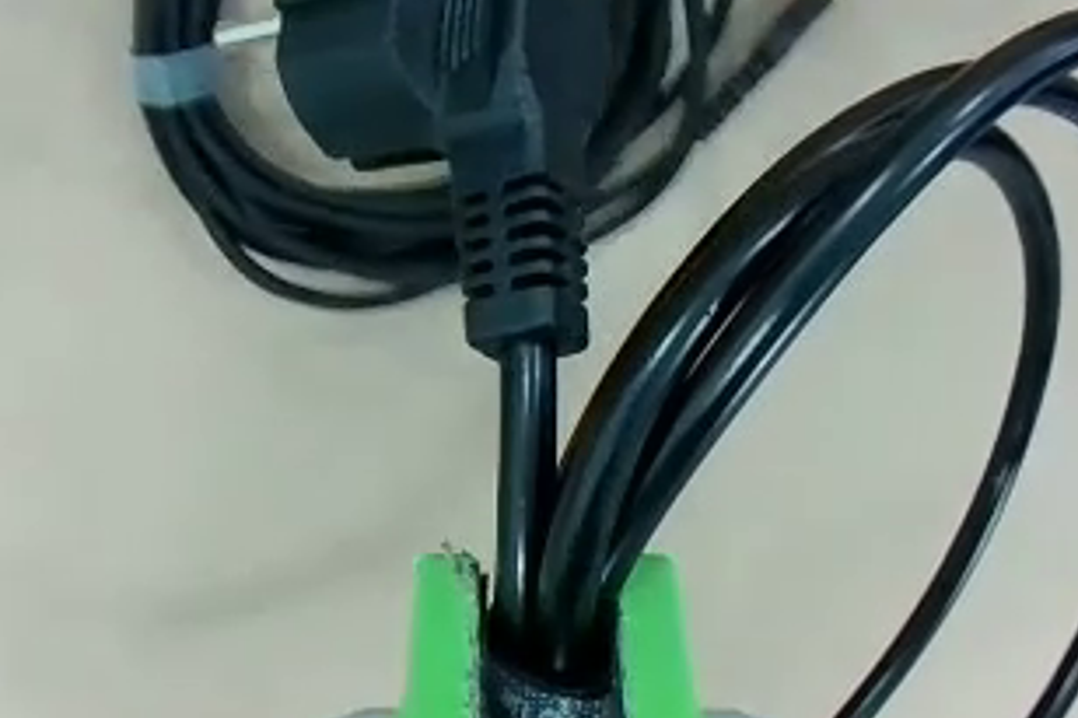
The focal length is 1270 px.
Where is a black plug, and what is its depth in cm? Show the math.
Pixel: (446, 40)
Edge pixels: (302, 120), (596, 120)
Size in pixels = 596 - 302 = 294 px
Physical size ≈ 3.7 cm
Distance = focal length · physical size / size in pixels = 1270 · 3.7 / 294 = 16.0 cm
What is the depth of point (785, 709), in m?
0.392
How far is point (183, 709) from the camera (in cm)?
35.3
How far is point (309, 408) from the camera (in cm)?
31.7
